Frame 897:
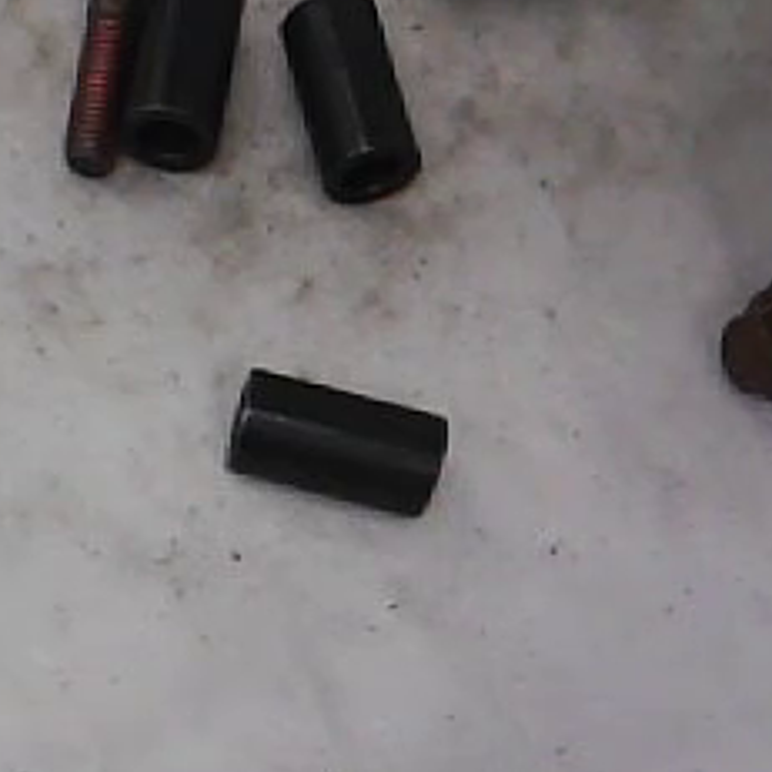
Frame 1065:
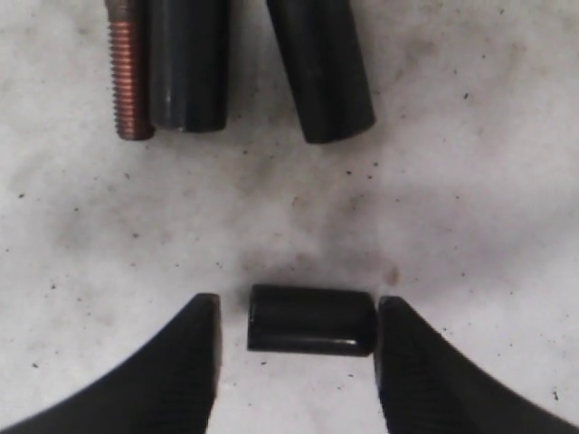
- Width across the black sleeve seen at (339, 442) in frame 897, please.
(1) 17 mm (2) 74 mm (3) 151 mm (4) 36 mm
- 1
